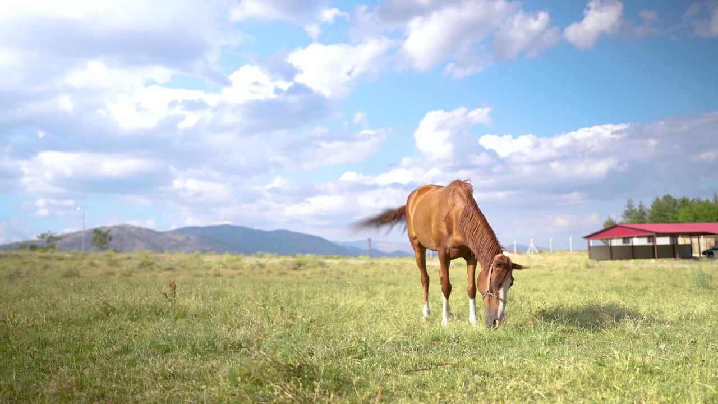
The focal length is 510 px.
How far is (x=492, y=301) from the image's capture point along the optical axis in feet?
22.9

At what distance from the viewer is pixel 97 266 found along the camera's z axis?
81.9ft

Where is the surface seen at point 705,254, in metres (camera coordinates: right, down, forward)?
(28.61, 4.33, 41.72)

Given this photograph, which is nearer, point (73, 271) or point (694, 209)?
point (73, 271)

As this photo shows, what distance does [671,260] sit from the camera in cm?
3572

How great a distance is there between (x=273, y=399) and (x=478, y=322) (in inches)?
167

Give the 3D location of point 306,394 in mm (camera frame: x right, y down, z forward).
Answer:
(-402, 1473, 3871)

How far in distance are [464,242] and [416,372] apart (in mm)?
3463

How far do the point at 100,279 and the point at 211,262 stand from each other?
49.7 ft

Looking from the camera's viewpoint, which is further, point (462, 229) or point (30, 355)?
point (462, 229)

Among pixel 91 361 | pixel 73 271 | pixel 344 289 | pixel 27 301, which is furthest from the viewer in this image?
pixel 73 271

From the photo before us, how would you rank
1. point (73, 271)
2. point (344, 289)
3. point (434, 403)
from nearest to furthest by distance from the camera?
point (434, 403)
point (344, 289)
point (73, 271)

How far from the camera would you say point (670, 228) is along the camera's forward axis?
39500mm

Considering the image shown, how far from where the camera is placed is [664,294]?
36.6 feet

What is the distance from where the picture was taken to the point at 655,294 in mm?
11156

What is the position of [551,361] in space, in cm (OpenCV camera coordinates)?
(181, 150, 474)

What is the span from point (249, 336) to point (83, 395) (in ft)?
6.81

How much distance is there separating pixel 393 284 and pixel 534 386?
43.5 feet

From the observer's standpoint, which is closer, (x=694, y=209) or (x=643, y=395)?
(x=643, y=395)

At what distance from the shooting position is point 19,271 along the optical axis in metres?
20.7

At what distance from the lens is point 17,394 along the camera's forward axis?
4.45 metres

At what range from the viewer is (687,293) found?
11.4 meters

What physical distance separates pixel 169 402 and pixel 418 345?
2.94m
